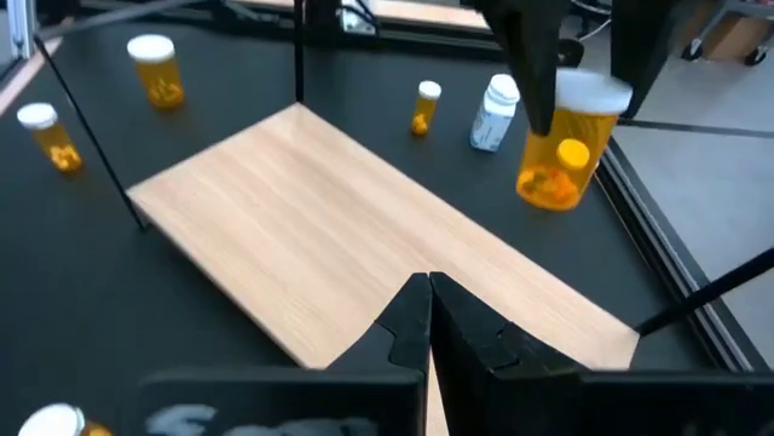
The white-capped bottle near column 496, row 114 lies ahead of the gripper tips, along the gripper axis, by 39 centimetres.
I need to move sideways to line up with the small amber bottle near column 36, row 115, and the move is 33 centimetres left.
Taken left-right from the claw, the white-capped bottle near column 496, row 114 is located 12 centimetres right.
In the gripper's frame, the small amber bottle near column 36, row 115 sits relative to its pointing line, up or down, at 2 centimetres up.
